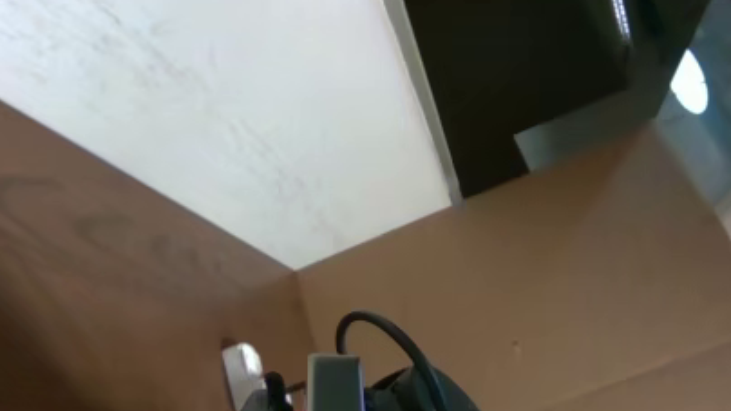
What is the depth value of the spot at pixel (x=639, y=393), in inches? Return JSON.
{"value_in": 39.1}

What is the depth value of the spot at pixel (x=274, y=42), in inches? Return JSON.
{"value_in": 23.7}

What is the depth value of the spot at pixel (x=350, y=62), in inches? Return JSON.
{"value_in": 26.6}

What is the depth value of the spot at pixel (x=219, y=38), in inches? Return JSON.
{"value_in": 22.4}

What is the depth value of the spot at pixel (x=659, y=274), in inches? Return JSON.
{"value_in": 41.1}

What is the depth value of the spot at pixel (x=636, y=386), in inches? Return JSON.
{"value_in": 39.3}

